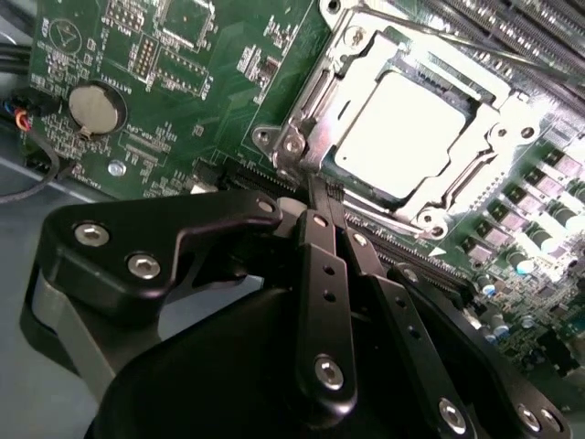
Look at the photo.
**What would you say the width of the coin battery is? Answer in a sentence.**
The real width of the coin battery is roughly 2.2 cm.

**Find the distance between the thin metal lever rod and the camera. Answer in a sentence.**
The camera is separated from the thin metal lever rod by 13.0 cm.

